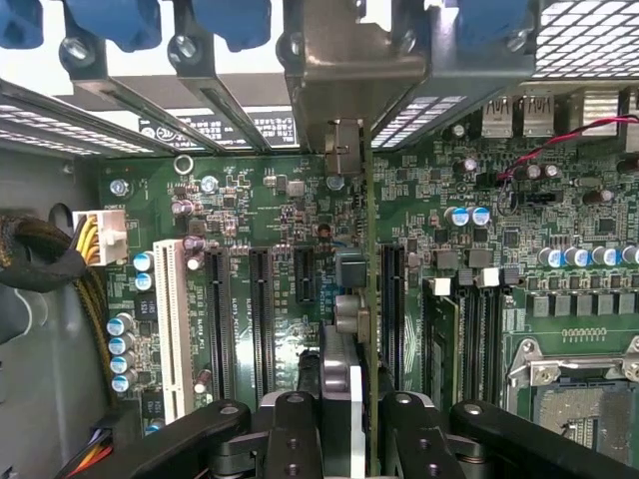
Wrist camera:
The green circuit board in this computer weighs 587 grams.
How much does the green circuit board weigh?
The green circuit board weighs 587 grams.
Pixel x=589, y=277 is how far from the camera? Roughly is fine. Reply in plain English.
The camera is separated from pixel x=589, y=277 by 189 millimeters.
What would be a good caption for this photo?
A black gripper reaches into an open computer case with a green circuit board inside.
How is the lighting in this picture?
Bright, with glare near the top
Between pixel x=85, y=137 and pixel x=166, y=191, how far is it? Roughly is fine. Reply in plain English.
The Euclidean distance from pixel x=166, y=191 to pixel x=85, y=137 measures 55 millimeters.
Can you tell how far pixel x=82, y=360 is from the camera? Roughly is fine. Reply in plain English.
Looking through the camera, pixel x=82, y=360 is about 176 millimeters away.
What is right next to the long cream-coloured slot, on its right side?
A long black slot is just to the right of the cream-coloured one.
Distance, the green motherboard at pixel x=270, y=200 to pixel x=221, y=370? Roughly is fine. Reply in plain English.
Straight-line distance, the green motherboard at pixel x=270, y=200 to pixel x=221, y=370: 85 millimeters.
